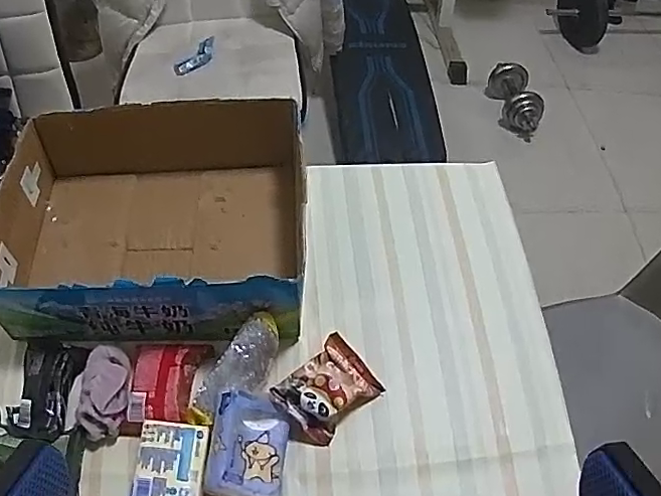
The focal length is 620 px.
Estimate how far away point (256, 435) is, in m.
0.56
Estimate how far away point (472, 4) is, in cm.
233.3
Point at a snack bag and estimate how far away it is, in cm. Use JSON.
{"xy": [335, 382], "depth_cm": 59.6}
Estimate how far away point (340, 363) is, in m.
0.60
